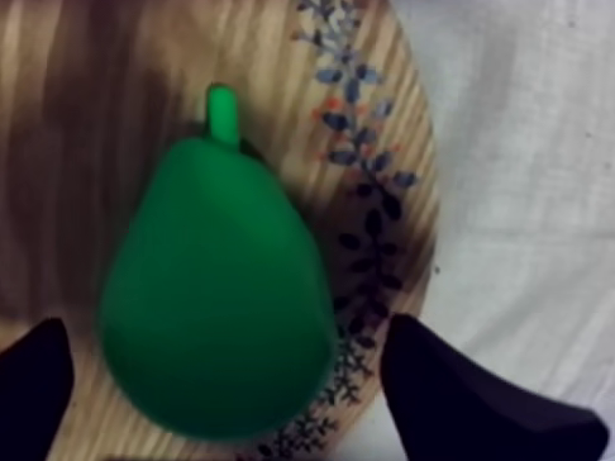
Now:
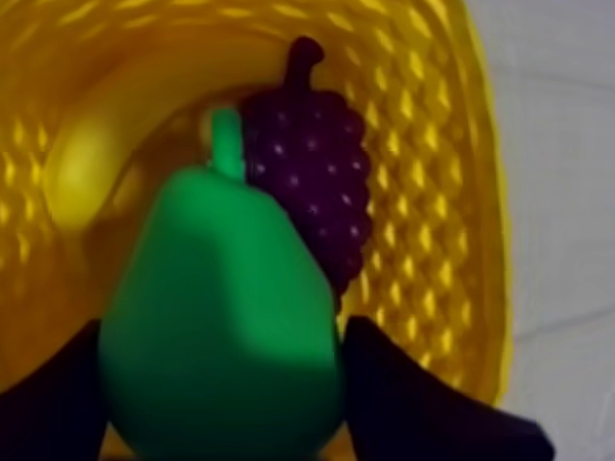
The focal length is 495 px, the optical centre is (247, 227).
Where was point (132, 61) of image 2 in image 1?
out of view
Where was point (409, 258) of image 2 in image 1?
out of view
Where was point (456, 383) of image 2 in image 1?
out of view
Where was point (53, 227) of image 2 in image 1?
out of view
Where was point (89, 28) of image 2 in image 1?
out of view
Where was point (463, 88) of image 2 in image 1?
out of view
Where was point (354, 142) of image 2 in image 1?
out of view
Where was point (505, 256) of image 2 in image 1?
out of view
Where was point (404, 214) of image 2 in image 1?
out of view
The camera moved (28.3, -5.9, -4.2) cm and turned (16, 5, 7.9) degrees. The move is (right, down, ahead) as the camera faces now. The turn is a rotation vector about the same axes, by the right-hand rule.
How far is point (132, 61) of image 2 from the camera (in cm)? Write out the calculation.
Same point in image 1: out of view, so can't triangulate
Depth: about 19.2 cm
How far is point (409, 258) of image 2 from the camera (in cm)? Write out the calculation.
Same point in image 1: out of view, so can't triangulate
Depth: about 21.5 cm
